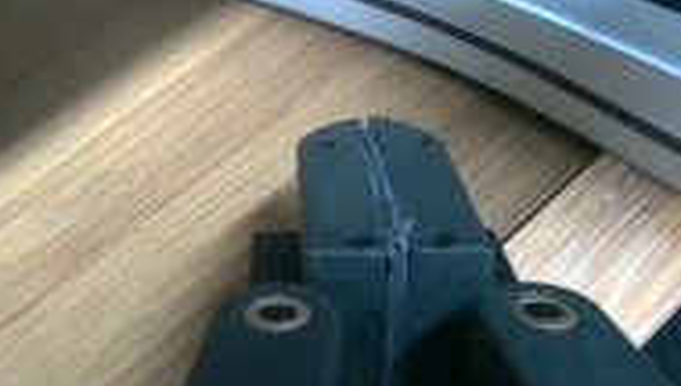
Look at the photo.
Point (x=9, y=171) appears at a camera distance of 124mm.
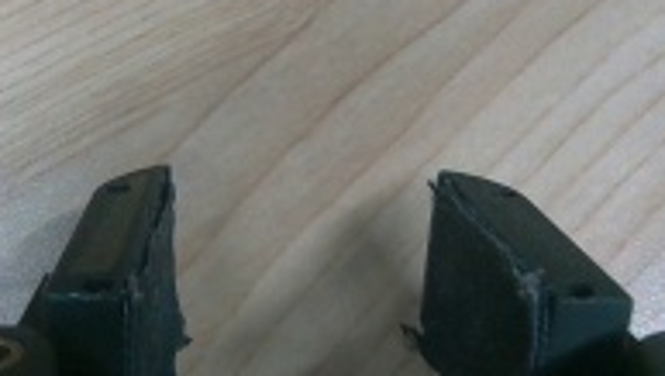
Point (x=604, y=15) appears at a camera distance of 136mm.
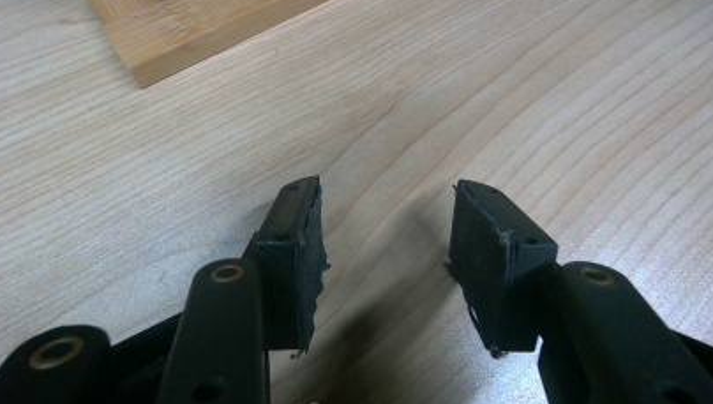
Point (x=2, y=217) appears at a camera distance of 110mm.
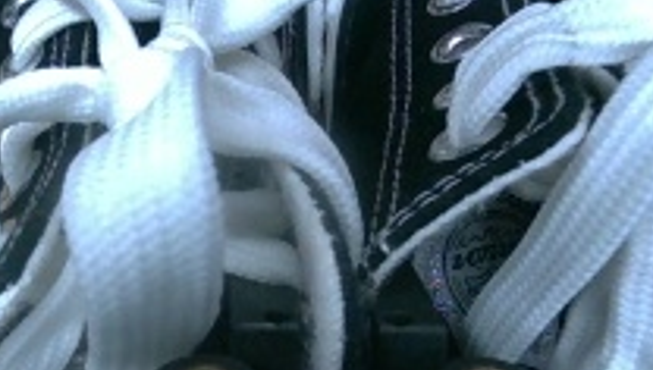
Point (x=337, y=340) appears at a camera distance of 82mm.
